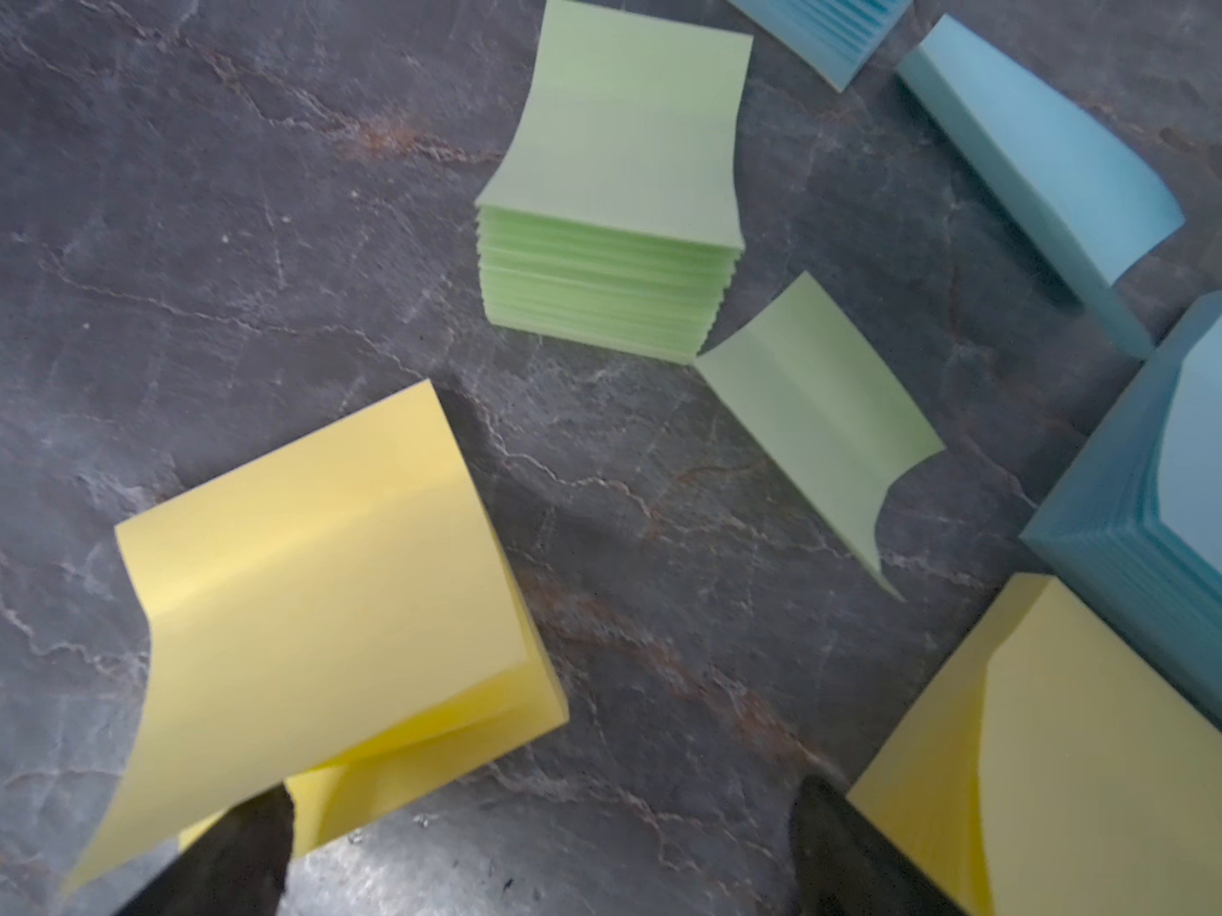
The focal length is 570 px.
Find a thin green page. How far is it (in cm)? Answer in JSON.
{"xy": [798, 374], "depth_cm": 14.1}
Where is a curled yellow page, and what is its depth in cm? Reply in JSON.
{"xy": [1051, 783], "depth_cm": 11.6}
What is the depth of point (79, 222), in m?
0.144
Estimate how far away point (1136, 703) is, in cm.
12.3
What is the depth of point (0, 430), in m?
0.138
